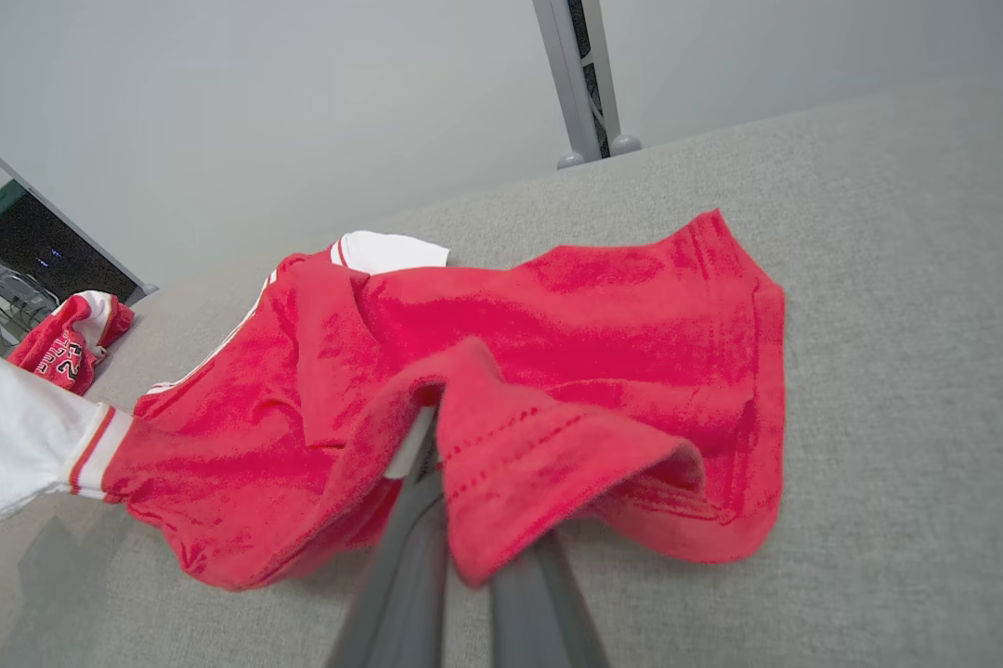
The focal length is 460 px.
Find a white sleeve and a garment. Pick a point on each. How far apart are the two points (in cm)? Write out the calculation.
White sleeve: pixel (374, 253), depth ≈ 33.7 cm
Garment: pixel (593, 355), depth ≈ 20.5 cm
Gap across the image ≈ 14.0 cm
Depth gap = 33.7 - 20.5 = 13.2 cm
Total distance = sqrt(gap across the image^2 + depth gap^2) = sqrt(14.0^2 + 13.2^2) = 19.2 cm
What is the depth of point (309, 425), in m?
0.213
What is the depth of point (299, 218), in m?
0.797
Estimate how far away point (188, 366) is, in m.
0.383
